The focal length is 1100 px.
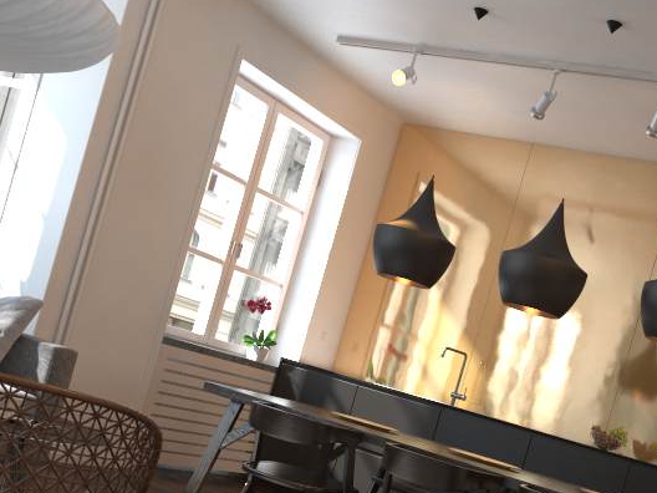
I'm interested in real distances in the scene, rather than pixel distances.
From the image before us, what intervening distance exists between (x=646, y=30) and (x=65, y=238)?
3026 mm

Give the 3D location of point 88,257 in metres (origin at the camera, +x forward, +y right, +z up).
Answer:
(5.91, -1.25, -0.06)

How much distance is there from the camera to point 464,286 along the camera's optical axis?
7.71 meters

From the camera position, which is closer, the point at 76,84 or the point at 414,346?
the point at 76,84

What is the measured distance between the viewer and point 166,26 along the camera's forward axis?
242 inches

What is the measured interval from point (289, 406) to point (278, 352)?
2.81 metres

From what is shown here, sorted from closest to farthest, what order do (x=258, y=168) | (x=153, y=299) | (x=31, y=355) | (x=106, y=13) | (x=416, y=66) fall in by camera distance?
1. (x=106, y=13)
2. (x=31, y=355)
3. (x=153, y=299)
4. (x=416, y=66)
5. (x=258, y=168)

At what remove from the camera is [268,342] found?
7.43m

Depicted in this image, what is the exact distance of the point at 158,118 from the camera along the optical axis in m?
6.22

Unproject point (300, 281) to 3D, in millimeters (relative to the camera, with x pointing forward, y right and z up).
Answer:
(7848, -196, -253)

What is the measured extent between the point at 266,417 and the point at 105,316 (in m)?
1.80

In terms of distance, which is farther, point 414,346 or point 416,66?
point 414,346

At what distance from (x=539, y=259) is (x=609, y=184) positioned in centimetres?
267

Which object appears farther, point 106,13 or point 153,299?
point 153,299

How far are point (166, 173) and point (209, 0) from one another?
98cm

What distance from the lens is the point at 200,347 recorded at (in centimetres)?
682

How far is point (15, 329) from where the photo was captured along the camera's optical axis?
513 cm

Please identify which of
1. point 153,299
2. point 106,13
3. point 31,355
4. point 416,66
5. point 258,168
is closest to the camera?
point 106,13

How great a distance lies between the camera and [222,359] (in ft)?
23.0

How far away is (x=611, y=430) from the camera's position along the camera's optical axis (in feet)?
21.1

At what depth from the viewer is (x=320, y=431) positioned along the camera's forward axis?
4.54 meters

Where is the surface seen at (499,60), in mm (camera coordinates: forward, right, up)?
(6135, 933, 999)

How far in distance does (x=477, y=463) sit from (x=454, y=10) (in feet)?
7.73
